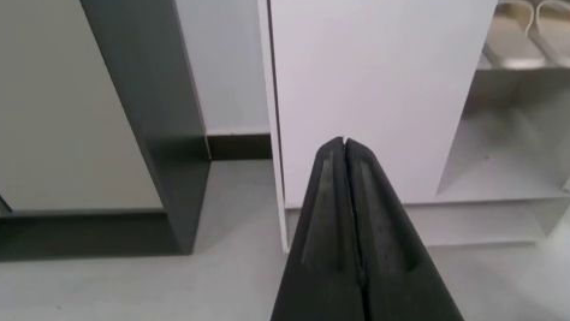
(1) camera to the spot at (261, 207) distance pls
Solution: It's 71.4 cm away.
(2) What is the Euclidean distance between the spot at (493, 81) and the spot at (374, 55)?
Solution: Best guess: 41.4 cm.
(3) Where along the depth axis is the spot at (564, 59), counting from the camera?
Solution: I'd say 44.2 cm.
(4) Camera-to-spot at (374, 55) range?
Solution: About 40.3 cm.
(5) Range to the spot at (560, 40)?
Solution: 47.4 cm or so.
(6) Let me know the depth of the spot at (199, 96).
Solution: Close to 71.8 cm.
